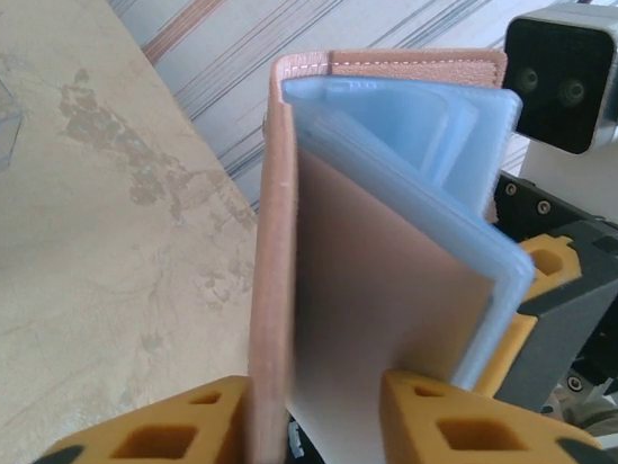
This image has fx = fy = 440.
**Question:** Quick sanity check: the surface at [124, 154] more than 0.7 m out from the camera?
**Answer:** Nope.

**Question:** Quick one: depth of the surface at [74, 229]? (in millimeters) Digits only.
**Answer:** 365

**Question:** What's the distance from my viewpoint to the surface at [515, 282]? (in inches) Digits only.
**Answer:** 2.8

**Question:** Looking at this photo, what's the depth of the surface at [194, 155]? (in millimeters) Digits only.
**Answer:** 596

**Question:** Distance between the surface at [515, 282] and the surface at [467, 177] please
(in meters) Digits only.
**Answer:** 0.043

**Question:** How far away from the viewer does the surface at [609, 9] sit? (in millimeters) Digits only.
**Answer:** 145

